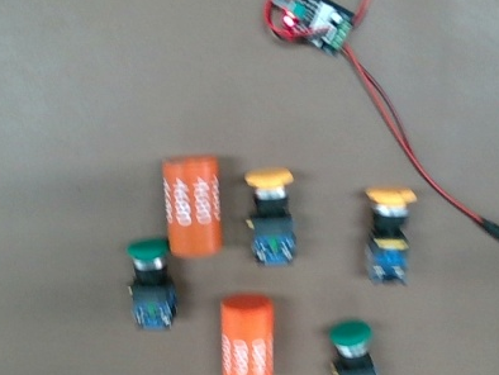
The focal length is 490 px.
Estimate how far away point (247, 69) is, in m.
0.407
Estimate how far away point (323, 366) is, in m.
0.479
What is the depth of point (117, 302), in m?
0.475
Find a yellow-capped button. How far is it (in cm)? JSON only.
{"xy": [270, 177], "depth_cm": 40.6}
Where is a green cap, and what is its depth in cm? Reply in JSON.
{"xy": [148, 250], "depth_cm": 43.0}
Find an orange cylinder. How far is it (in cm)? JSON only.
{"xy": [189, 175], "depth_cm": 39.7}
